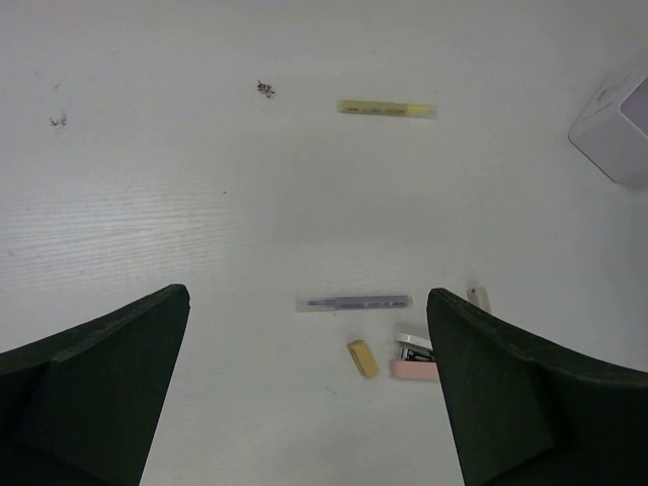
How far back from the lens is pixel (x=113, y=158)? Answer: about 36.5 cm
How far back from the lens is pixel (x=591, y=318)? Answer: about 45.0 cm
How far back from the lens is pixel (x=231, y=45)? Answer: about 41.5 cm
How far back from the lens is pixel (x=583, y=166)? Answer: about 49.1 cm
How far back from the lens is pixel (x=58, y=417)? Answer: about 7.7 cm
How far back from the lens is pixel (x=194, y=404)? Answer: about 34.1 cm
